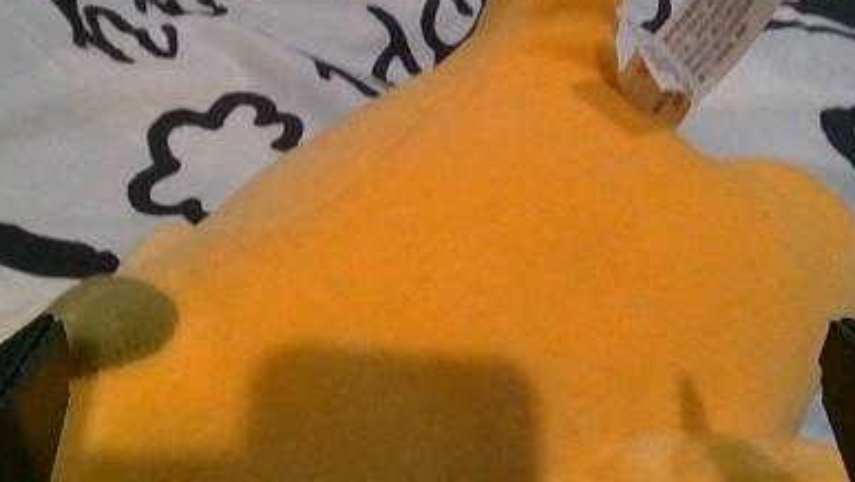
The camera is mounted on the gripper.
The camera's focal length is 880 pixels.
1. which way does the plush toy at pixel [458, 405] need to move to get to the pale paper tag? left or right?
right
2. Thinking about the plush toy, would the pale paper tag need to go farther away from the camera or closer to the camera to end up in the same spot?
closer
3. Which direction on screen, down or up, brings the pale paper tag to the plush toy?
down
